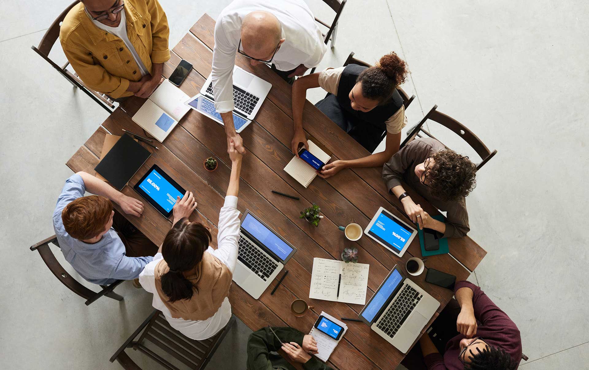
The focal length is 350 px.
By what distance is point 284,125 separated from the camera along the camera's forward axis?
2207mm

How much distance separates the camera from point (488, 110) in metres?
3.23

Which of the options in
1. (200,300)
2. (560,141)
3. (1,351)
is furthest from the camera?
(560,141)

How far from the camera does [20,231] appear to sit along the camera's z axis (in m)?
2.86

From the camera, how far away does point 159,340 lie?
2369mm

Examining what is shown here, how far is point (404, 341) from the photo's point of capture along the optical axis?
201cm

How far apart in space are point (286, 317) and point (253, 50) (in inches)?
57.3

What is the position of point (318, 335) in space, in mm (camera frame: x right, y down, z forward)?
(138, 850, 1999)

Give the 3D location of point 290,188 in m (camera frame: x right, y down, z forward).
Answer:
(-0.03, 0.02, 2.14)

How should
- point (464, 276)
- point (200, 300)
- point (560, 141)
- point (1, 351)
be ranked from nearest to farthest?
1. point (200, 300)
2. point (464, 276)
3. point (1, 351)
4. point (560, 141)

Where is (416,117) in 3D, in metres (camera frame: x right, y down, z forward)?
(1.11, -0.62, 3.22)

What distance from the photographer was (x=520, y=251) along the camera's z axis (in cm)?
301

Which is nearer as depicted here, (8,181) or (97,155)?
(97,155)

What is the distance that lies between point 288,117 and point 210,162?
561mm

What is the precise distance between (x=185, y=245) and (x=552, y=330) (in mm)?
3087

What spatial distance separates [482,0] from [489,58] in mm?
583

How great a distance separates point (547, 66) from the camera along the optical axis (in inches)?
131

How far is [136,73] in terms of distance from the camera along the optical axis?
2164 mm

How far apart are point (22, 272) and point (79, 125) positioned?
1277 millimetres

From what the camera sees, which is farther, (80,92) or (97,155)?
(80,92)

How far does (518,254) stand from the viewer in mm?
3008

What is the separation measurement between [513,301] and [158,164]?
2.96 meters

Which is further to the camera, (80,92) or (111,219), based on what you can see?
(80,92)
